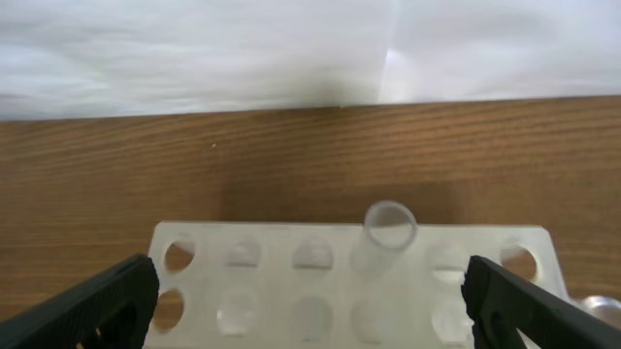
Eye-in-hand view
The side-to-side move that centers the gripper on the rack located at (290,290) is 1 cm to the left.
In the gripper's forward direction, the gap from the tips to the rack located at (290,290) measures 2 cm.
